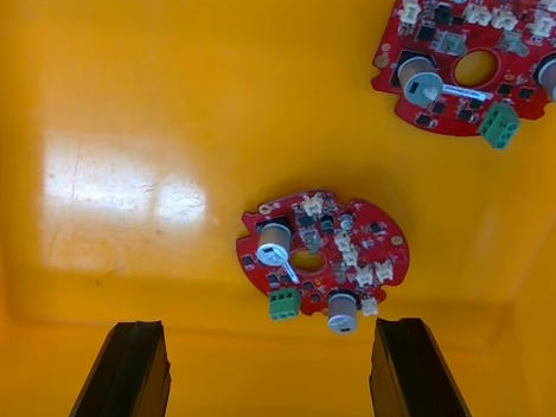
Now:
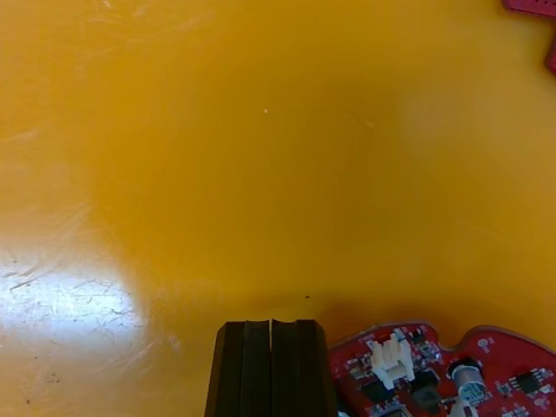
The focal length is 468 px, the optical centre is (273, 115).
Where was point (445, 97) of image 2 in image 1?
[346, 122]
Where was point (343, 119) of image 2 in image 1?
[298, 129]
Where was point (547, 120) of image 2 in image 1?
[396, 134]
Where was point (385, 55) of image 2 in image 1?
[319, 103]
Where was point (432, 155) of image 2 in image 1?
[340, 147]
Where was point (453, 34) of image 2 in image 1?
[351, 96]
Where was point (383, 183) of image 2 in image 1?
[316, 157]
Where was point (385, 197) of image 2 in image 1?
[317, 163]
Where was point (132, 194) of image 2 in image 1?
[201, 155]
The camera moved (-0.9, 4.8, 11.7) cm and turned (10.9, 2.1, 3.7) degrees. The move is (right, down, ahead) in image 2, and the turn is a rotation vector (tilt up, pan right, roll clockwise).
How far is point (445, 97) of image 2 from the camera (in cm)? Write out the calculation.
Match in image 1: (346, 122)
Lens distortion: small
Without the rotation = (346, 122) rotated by (-10.9, -2.1, -3.7) degrees = (333, 208)
Disparity in x = 333 − 445 = -112 px
Pixels from centre = 333 − 273 = 60 px
Depth = (focal length × move right − pixels from centre × move ahead) / disparity = (468 × (-0.9) − 60 × 11.7) / (-112) = (-421.2 − 702) / (-112) = -1123.2 / (-112) = 10.0 cm
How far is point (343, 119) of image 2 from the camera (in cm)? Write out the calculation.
Match in image 1: (298, 129)
Lens distortion: small
Without the rotation = (298, 129) rotated by (-10.9, -2.1, -3.7) degrees = (285, 218)
Disparity in y = 218 − 119 = 99 px
Pixels from centre = 218 − 115 = 103 px
Depth = (focal length × move down − pixels from centre × move ahead) / disparity = (468 × 4.8 − 103 × 11.7) / 99 = (2246.4 − 1205.1) / 99 = 1041.3 / 99 = 10.5 cm
